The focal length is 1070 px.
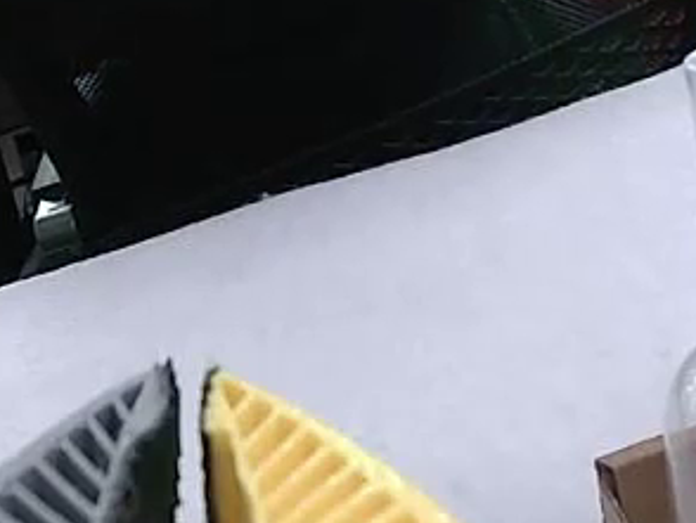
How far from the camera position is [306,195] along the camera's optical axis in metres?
0.437

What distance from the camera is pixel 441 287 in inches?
14.73

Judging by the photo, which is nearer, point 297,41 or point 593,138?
point 593,138

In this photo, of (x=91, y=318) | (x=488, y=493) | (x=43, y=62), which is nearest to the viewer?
(x=488, y=493)

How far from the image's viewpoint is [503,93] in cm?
64.0

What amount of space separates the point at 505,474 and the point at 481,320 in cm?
6.5

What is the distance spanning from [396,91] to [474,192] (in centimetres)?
22.6

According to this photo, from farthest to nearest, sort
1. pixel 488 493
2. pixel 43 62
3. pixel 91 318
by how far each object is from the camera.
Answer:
pixel 43 62 > pixel 91 318 > pixel 488 493

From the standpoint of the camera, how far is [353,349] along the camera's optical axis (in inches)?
14.08

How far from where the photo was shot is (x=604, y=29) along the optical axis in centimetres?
62.6

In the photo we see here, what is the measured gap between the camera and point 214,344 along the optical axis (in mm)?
373

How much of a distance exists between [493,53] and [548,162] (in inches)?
8.66

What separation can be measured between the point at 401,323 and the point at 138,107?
11.33 inches

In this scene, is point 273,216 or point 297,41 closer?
point 273,216

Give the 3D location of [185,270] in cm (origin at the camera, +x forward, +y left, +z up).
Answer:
(41.1, 6.3, -0.4)

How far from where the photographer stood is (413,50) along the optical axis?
2.001ft

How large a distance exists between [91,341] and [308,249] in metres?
0.088

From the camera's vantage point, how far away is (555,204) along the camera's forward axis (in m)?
0.399

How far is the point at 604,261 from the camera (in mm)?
369

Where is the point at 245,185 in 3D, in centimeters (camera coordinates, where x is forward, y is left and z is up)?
(64.2, 6.2, 4.6)

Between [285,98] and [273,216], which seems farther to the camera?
[285,98]

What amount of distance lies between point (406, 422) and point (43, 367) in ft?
0.451

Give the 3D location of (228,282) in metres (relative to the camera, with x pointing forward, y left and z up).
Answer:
(0.400, 0.045, -0.008)
